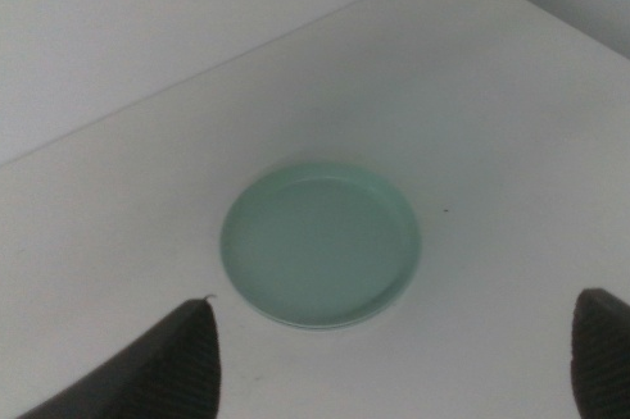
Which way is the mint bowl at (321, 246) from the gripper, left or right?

Left.

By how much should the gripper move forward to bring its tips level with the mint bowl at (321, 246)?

39.4 cm.

